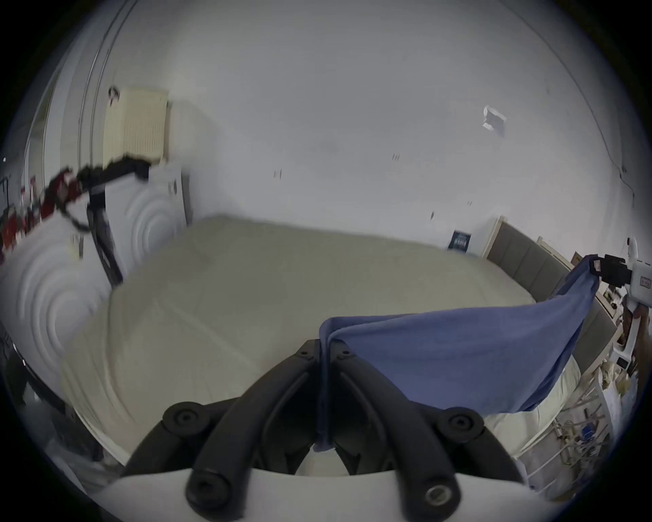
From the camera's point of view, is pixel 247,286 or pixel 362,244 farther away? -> Pixel 362,244
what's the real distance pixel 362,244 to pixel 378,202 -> 0.309 m
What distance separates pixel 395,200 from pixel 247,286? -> 0.935 m
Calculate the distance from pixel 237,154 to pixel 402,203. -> 1.017 m
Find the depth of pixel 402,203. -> 1.070 m
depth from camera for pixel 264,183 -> 1.022 m
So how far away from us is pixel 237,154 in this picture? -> 0.928 m
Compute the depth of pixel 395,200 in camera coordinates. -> 1.063 m
